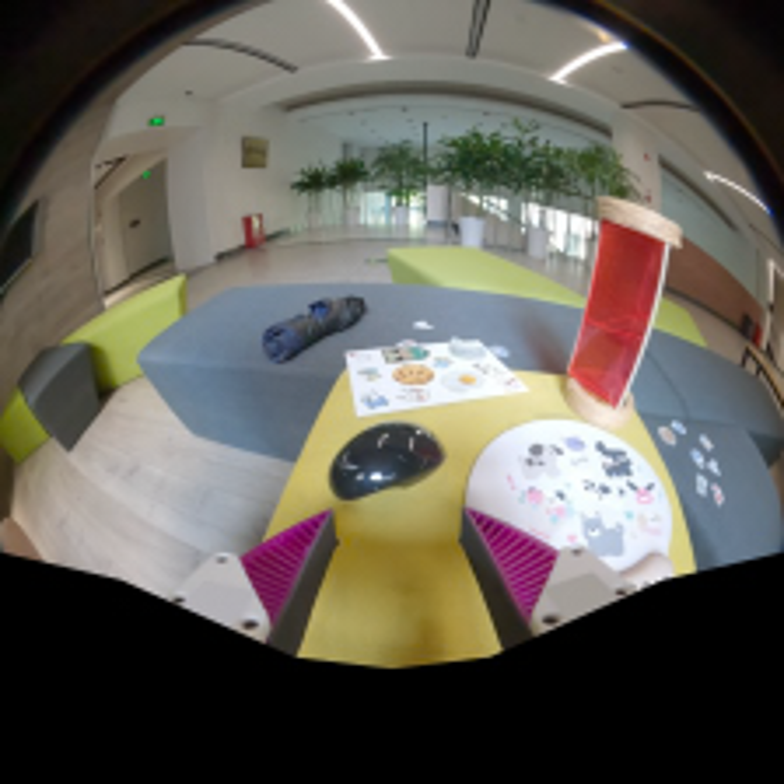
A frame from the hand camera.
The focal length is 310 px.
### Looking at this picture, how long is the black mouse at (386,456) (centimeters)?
9.3

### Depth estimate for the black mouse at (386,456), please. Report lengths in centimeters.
24.6

